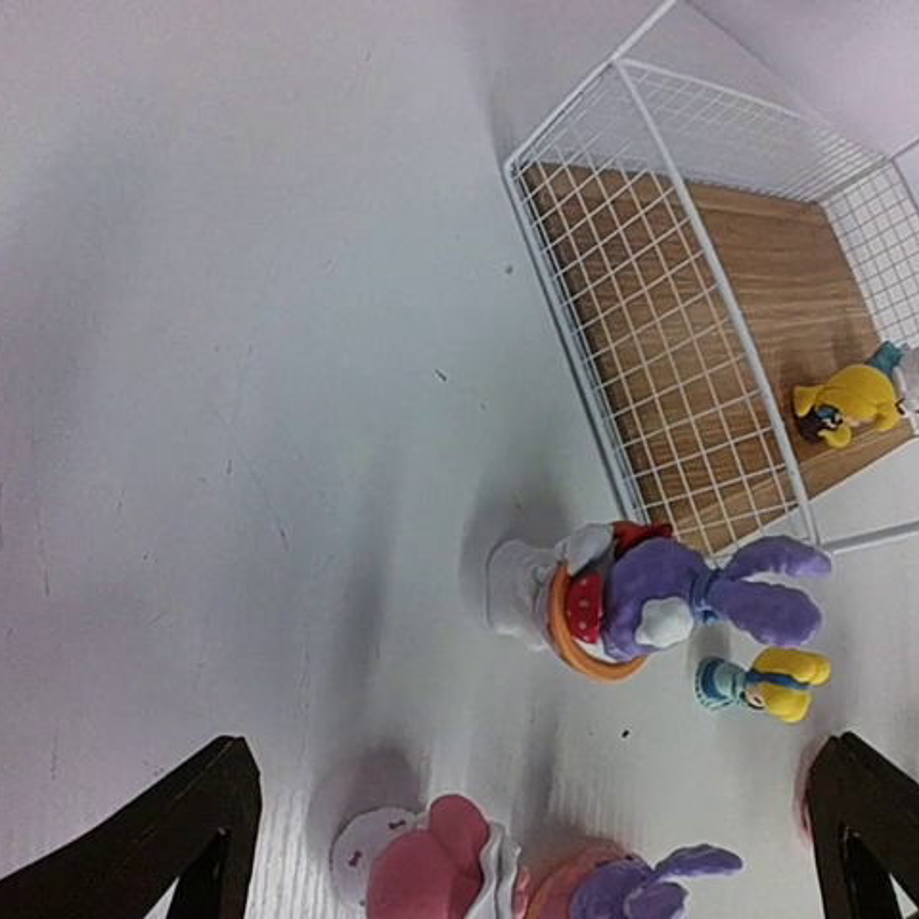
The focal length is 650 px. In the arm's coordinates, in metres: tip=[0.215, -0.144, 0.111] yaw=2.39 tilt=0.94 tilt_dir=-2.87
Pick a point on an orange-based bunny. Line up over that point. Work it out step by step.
Orange-based bunny: pixel (669, 592)
Spot straight below the gripper: (319, 716)
Gap right in the picture ≈ 0.070 m
Gap up in the picture ≈ 0.038 m
Picture right, in the arm's axes = (cos(yaw), sin(yaw)) = (cos(2.39), sin(2.39)) = (-0.731, 0.683)
Picture up, in the arm's axes = (-sin(yaw), cos(yaw)) = (-0.683, -0.731)
Move = gap right · picture right + gap up · picture up = 0.070 · (-0.731, 0.683) + 0.038 · (-0.683, -0.731) = (-0.077, 0.020) m
New position = tip + move = (0.215, -0.144) + (-0.077, 0.020) = (0.138, -0.124) m
Distance to move = √((-0.077)² + 0.020²) = 0.080 m
Lined up before moving (within 0.02 m)? 0.080 ≥ 0.02, so no
